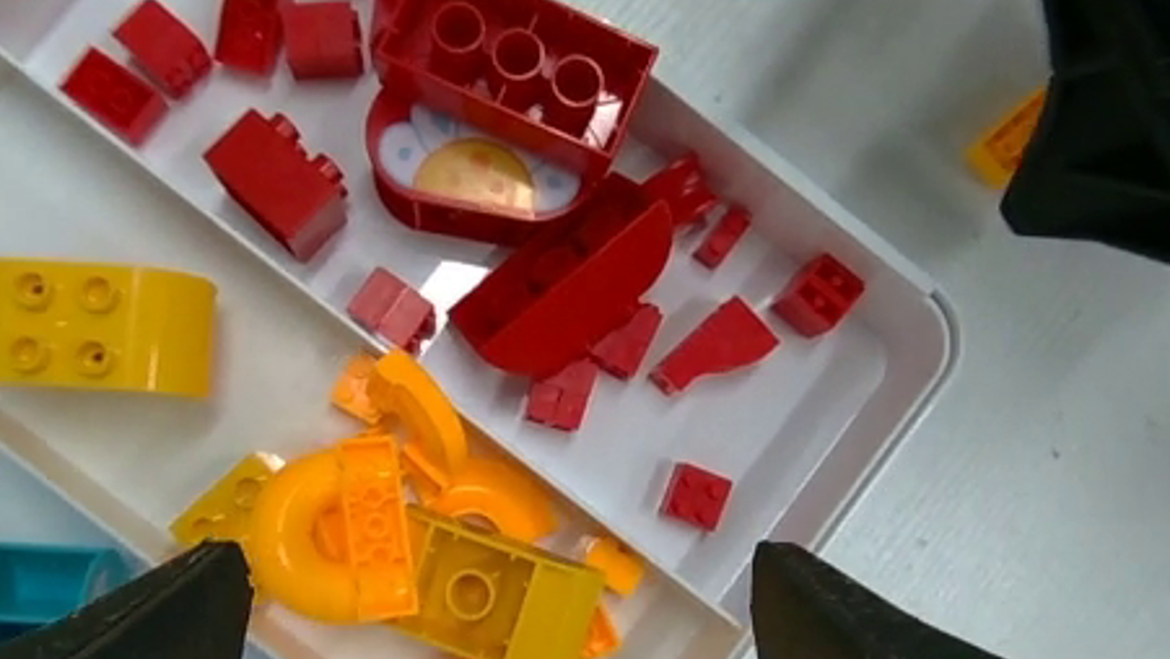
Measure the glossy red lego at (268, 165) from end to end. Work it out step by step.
Real span ~ 3.8 cm
Endpoints: (232, 129), (334, 232)
Span in pixels = sqrt((334 - 232)**2 + (232 - 129)**2) = 145 px
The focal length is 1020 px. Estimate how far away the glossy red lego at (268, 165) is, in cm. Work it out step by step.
Distance from the camera = focal length * real span / span in pixels = 1020 * 3.8 / 145 = 26.7 cm
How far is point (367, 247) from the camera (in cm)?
29.6
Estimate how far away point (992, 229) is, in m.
0.319
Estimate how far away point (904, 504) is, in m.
0.315
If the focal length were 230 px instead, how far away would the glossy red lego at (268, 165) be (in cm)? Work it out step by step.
Distance from the camera = focal length * real span / span in pixels = 230 * 3.8 / 145 = 6.0 cm
